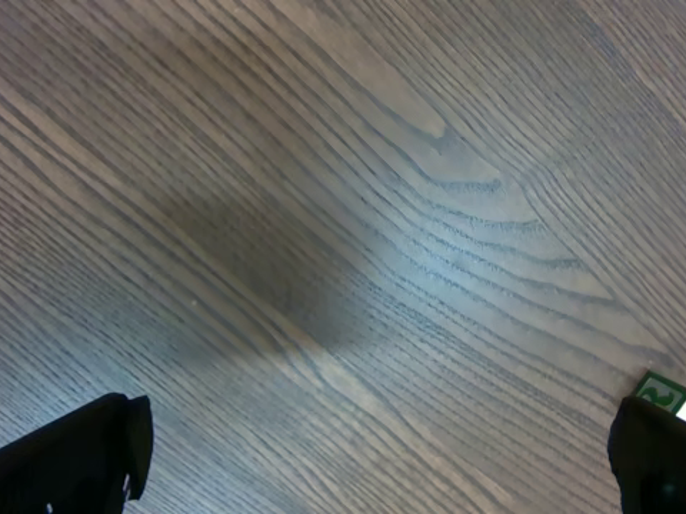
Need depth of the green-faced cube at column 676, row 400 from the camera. Estimated at 9.0 in.
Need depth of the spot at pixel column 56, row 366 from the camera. Estimated at 8.7 in.
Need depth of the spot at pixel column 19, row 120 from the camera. Estimated at 8.2 in.
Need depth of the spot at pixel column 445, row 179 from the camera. Estimated at 9.1 in.
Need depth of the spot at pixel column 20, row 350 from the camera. Estimated at 8.6 in.
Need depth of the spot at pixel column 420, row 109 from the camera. Estimated at 8.9 in.
